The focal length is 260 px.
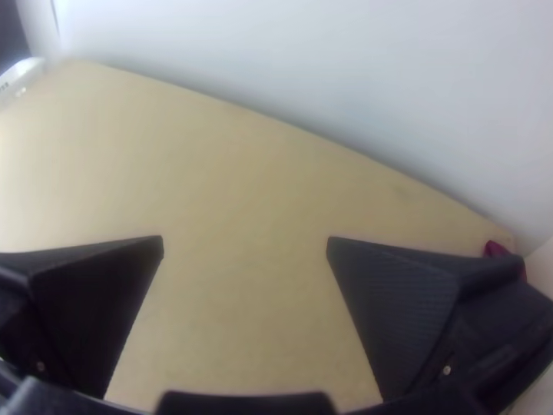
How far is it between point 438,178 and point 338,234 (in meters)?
0.336

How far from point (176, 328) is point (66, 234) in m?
0.196

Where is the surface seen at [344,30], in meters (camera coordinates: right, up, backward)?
(0.123, 0.288, -0.357)

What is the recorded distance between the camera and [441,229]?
36.4 cm

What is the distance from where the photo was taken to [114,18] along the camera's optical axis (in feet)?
1.585

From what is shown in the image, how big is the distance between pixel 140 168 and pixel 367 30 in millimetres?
421

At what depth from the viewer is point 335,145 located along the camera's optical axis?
1.391 feet

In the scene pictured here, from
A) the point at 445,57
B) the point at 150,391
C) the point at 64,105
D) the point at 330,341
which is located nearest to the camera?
the point at 150,391

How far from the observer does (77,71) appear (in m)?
0.469

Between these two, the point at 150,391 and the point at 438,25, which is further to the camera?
the point at 438,25

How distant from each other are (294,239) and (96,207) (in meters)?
0.269

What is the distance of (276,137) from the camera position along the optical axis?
0.414 meters

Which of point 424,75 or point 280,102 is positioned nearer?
point 424,75

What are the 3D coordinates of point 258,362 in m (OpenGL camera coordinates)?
(-0.014, -0.164, -0.243)

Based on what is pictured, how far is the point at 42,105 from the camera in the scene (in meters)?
0.388

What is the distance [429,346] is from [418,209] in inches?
14.84

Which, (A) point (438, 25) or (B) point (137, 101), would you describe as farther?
(B) point (137, 101)

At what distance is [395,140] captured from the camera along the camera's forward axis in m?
0.483

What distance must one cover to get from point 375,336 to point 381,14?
1.421ft

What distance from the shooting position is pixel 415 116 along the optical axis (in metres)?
0.425

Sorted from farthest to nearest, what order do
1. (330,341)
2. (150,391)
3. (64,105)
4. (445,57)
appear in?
1. (64,105)
2. (445,57)
3. (330,341)
4. (150,391)

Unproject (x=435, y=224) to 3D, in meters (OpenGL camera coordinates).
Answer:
(0.256, -0.033, -0.368)

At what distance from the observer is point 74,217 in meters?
0.286
